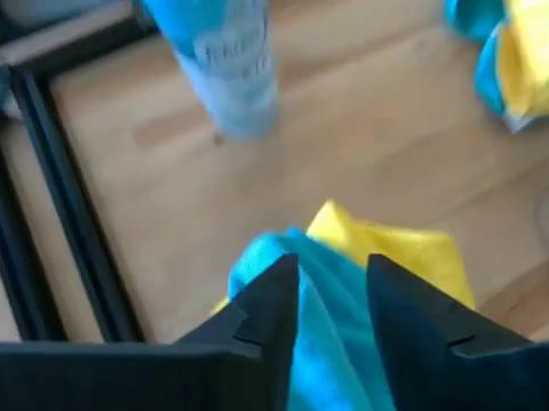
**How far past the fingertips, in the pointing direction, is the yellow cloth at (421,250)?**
About 15.4 centimetres

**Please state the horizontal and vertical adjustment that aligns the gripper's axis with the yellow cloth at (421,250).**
7.8 centimetres right, then 6.9 centimetres down

